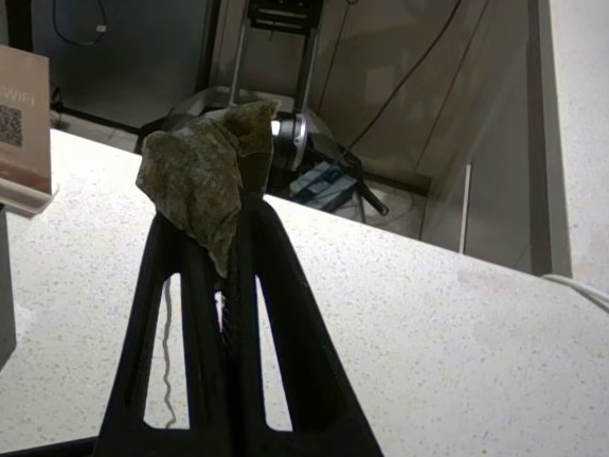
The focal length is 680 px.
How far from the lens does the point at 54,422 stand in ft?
1.560

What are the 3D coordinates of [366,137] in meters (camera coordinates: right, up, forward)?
(0.148, 0.232, 1.820)

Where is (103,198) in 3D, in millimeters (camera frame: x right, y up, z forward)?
(-199, 29, 653)

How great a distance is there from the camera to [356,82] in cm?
172.4

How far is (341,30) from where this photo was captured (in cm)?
165.0

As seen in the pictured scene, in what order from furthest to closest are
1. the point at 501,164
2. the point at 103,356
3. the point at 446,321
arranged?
the point at 501,164 > the point at 446,321 > the point at 103,356

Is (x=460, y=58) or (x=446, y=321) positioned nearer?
(x=446, y=321)

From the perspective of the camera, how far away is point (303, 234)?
0.675 metres

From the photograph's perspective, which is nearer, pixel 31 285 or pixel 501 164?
pixel 31 285

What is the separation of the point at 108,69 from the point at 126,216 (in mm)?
1257

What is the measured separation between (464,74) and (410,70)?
118mm

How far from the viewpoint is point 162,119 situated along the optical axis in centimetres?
183.3

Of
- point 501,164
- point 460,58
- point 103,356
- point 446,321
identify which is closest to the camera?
point 103,356

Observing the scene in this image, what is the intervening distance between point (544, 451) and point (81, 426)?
346mm

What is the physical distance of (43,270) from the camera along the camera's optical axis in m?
0.575

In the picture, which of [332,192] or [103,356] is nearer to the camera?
[103,356]

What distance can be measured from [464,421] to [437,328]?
0.298 feet

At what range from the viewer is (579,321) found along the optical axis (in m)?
0.658

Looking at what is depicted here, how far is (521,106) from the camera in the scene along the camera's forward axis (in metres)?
1.186

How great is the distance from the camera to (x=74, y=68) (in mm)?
1808

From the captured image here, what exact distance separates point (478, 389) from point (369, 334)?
3.68 inches

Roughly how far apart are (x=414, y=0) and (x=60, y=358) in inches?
50.13

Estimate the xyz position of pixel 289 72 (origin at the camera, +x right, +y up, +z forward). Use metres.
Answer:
(-0.041, 0.356, 1.596)
